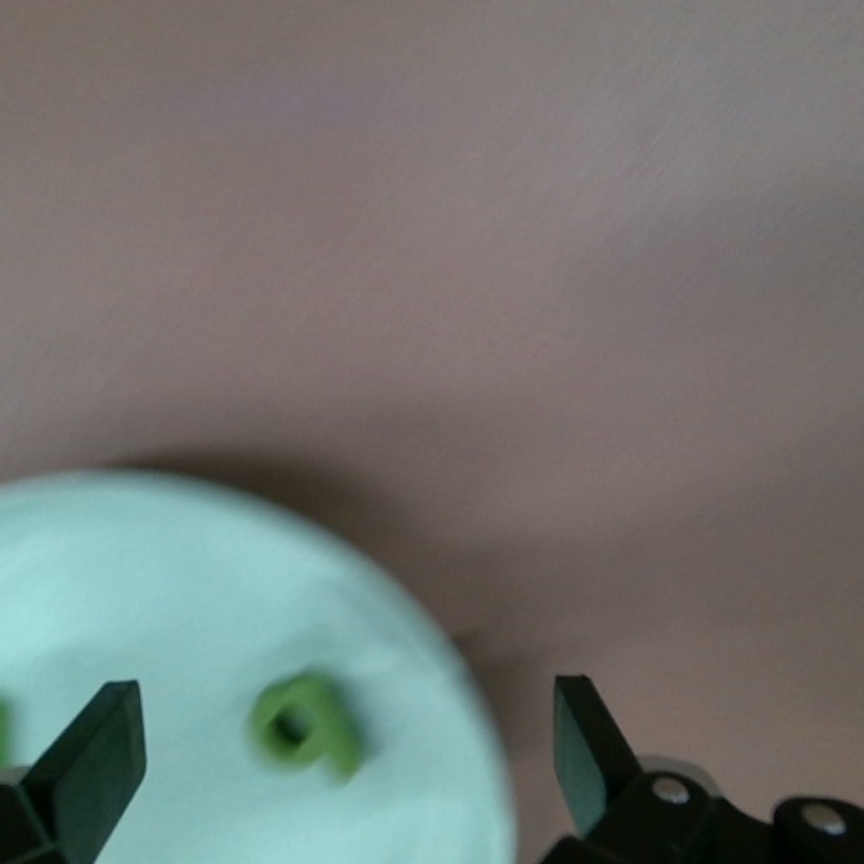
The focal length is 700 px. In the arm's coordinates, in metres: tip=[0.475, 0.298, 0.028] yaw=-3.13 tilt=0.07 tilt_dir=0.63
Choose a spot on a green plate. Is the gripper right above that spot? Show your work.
Green plate: pixel (35, 593)
Where the gripper would land: (360, 637)
Gap right in the picture ≈ -0.092 m
Gap up in the picture ≈ 0.011 m
Picture right, in the arm's axes = (cos(yaw), sin(yaw)) = (cos(-3.13), sin(-3.13)) = (-1.000, -0.012)
Picture up, in the arm's axes = (-sin(yaw), cos(yaw)) = (0.012, -1.000)
Move = gap right × picture right + gap up × picture up = -0.092 × (-1.000, -0.012) + 0.011 × (0.012, -1.000) = (0.092, -0.010) m
Goal = tip + move = (0.475, 0.298) + (0.092, -0.010) = (0.567, 0.288) m
Distance to move = √(0.092² + (-0.010)²) = 0.093 m
Lined up (within 0.02 m)? 0.093 ≥ 0.02, so no
